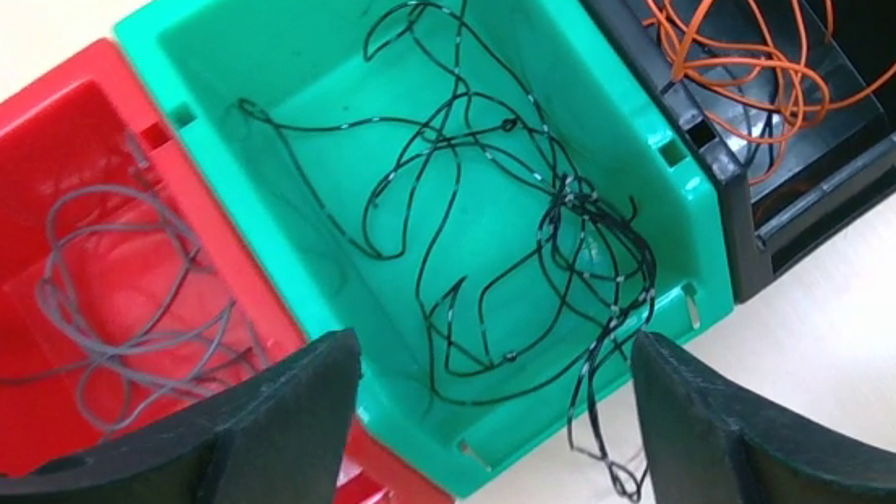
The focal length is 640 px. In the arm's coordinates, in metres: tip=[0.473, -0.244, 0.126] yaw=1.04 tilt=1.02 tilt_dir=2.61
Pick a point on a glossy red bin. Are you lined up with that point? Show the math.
Glossy red bin: at (83, 127)
Spot straight below the gripper: (503, 347)
Offset right in the image ≈ -0.129 m
Offset up in the image ≈ 0.067 m
Image right, in the arm's axes = (cos(yaw), sin(yaw)) = (cos(1.04), sin(1.04)) = (0.506, 0.862)
Image up, in the arm's axes = (-sin(yaw), cos(yaw)) = (-0.862, 0.506)
Move = offset right * image right + offset up * image up = -0.129 * (0.506, 0.862) + 0.067 * (-0.862, 0.506) = (-0.123, -0.077) m
New position = tip + move = (0.473, -0.244) + (-0.123, -0.077) = (0.350, -0.321) m
Length of the move = sqrt((-0.123)^2 + (-0.077)^2) = 0.145 m
Lined up (within 0.02 m)? 0.145 >= 0.02, so no
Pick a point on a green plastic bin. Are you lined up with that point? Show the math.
Green plastic bin: at (266, 28)
Spot straight below the gripper: (503, 347)
Offset right in the image ≈ -0.078 m
Offset up in the image ≈ 0.105 m
Image right, in the arm's axes = (cos(yaw), sin(yaw)) = (cos(1.04), sin(1.04)) = (0.506, 0.862)
Image up, in the arm's axes = (-sin(yaw), cos(yaw)) = (-0.862, 0.506)
Move = offset right * image right + offset up * image up = -0.078 * (0.506, 0.862) + 0.105 * (-0.862, 0.506) = (-0.130, -0.014) m
New position = tip + move = (0.473, -0.244) + (-0.130, -0.014) = (0.343, -0.258) m
Length of the move = sqrt((-0.130)^2 + (-0.014)^2) = 0.131 m
Lined up (within 0.02 m)? 0.131 >= 0.02, so no
